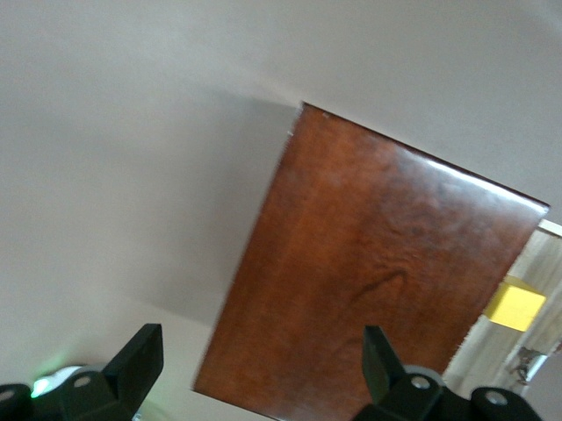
how far from the yellow block are the gripper tips right now 36.5 centimeters.
